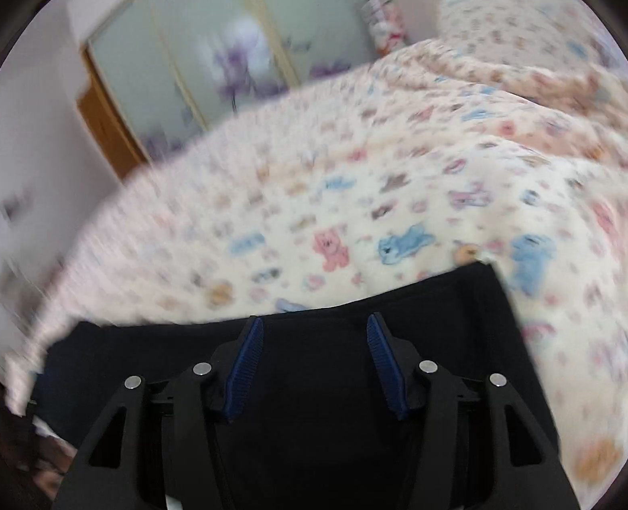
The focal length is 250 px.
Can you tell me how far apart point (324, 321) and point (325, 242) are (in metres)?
0.092

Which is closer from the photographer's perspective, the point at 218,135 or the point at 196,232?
the point at 196,232

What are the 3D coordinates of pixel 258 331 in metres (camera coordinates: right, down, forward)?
(-0.026, 0.036, 0.110)

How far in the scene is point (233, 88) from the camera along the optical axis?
1.650 m

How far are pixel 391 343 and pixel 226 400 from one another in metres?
0.064

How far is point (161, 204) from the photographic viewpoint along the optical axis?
0.632 m

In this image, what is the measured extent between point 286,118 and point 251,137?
12.2 centimetres

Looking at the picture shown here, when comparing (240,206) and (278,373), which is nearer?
(278,373)

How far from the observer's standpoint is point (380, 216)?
0.240m

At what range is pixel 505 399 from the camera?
1.89 inches

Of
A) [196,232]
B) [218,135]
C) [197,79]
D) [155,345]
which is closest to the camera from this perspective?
[155,345]

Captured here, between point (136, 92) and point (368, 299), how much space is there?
264.8cm

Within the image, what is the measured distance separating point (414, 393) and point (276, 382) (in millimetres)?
117

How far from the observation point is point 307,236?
0.265 meters

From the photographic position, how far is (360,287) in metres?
0.198

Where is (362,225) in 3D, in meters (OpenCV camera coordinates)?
(0.048, -0.030, 0.244)

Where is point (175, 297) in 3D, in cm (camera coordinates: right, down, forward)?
(-18.0, 5.4, 28.4)

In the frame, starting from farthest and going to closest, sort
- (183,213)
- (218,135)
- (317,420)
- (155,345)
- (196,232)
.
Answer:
(218,135) → (183,213) → (196,232) → (155,345) → (317,420)

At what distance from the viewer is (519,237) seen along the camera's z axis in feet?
0.466

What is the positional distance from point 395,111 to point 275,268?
0.398 meters

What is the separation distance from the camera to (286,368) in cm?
16.1

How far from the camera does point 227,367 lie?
0.077 m

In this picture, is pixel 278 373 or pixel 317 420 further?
pixel 278 373
